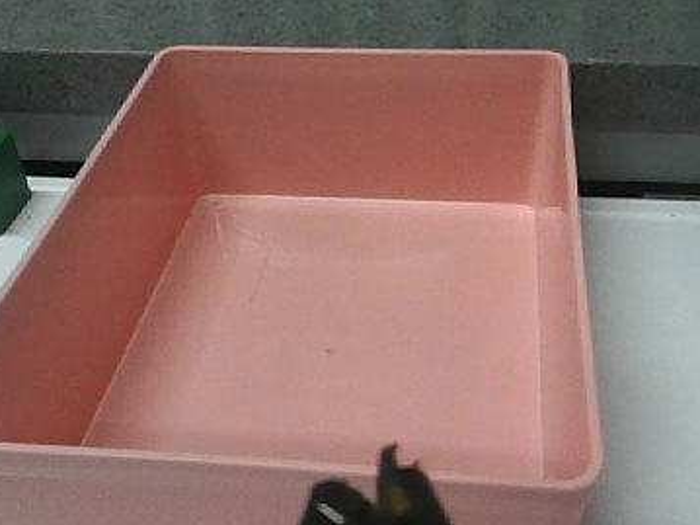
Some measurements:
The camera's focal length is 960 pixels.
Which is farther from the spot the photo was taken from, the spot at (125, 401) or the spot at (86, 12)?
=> The spot at (86, 12).
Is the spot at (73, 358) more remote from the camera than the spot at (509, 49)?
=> No.
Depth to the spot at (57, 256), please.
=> 43.9 centimeters.
